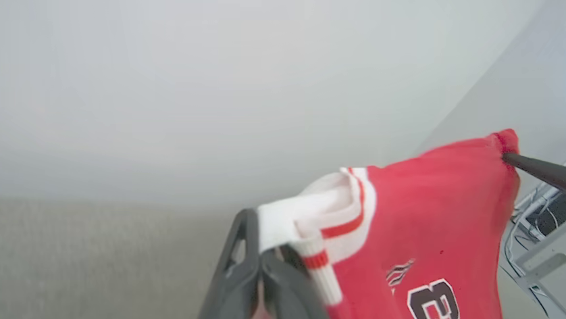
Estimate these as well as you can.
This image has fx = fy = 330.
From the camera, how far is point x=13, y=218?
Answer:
9.2 inches.
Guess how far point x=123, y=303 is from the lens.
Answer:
8.8 inches.
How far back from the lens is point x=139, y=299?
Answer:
9.1 inches.
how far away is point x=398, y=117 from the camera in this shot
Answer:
24.9 inches.
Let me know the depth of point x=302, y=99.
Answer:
20.0 inches.
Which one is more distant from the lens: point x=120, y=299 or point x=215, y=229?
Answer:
Point x=215, y=229.
